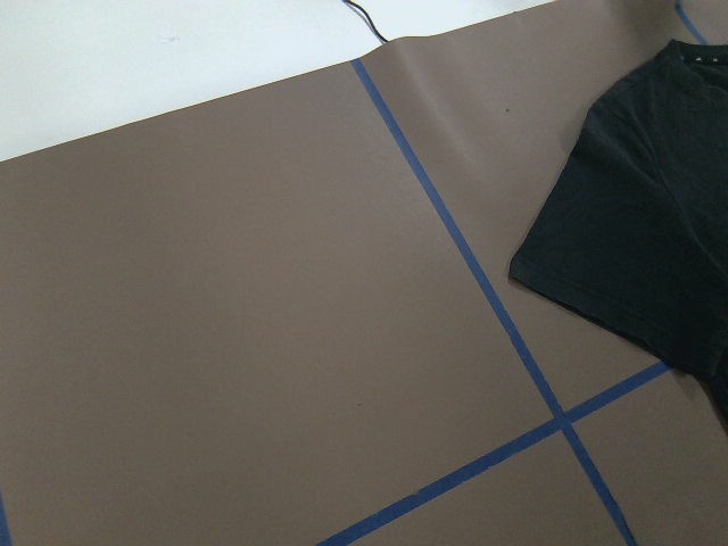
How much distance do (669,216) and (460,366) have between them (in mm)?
264

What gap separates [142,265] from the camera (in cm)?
44.2

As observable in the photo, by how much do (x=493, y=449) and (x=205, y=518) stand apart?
0.220m

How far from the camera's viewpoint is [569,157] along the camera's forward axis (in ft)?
1.731

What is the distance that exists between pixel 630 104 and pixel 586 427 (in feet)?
1.140

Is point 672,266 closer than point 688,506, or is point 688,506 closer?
point 688,506

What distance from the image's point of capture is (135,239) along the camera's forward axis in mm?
450

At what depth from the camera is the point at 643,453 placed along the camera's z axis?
42.4 cm

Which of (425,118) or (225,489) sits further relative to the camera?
(425,118)

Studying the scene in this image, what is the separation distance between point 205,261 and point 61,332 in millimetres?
122

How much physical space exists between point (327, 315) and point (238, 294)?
0.076 m

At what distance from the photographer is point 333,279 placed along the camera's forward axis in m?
0.455

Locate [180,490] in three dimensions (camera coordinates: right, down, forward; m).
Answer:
(-0.133, 0.155, 0.381)

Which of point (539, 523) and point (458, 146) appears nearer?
point (539, 523)

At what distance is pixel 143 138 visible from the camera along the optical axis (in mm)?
488

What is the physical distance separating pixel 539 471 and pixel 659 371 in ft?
0.465

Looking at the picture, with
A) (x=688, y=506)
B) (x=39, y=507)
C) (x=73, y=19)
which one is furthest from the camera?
(x=73, y=19)

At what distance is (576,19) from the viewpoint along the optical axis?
60.2 centimetres

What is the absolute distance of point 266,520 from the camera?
37.9 centimetres

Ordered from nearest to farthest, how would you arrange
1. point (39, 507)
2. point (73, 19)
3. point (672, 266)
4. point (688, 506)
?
1. point (39, 507)
2. point (688, 506)
3. point (672, 266)
4. point (73, 19)

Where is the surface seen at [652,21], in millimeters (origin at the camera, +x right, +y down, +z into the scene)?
(336, -298, 615)

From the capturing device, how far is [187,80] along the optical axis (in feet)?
2.101

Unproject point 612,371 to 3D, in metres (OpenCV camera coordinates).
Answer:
(0.210, 0.081, 0.448)
